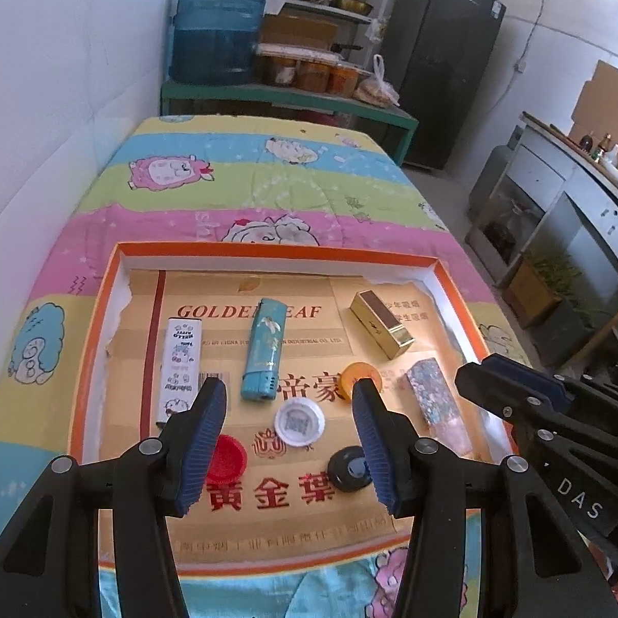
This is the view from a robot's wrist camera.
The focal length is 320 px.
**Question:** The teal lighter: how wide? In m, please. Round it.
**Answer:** ~0.02 meters

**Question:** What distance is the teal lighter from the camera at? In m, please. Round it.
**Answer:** ~0.19 meters

